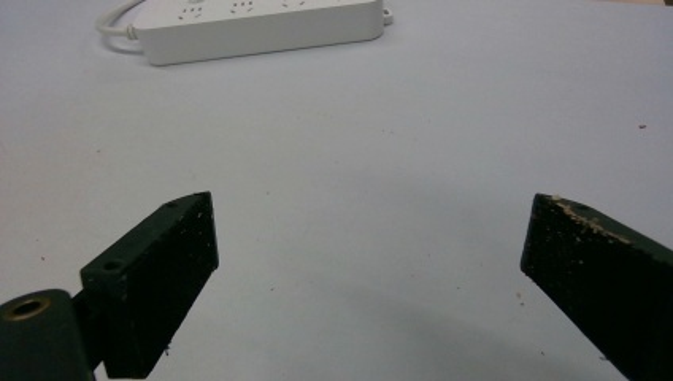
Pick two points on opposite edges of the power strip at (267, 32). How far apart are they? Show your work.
Physical size ≈ 19.7 cm
Edge pixels: (132, 32), (381, 32)
Size in the image = 381 - 132 = 249 px
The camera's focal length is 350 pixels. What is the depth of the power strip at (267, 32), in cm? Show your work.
Distance = focal length × physical size / size in the image = 350 × 19.7 / 249 = 27.7 cm
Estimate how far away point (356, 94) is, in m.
0.236
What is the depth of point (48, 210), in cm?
18.4
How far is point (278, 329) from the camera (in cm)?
13.2
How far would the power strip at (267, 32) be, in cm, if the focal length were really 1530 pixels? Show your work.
Distance = focal length × physical size / size in the image = 1530 × 19.7 / 249 = 121.0 cm
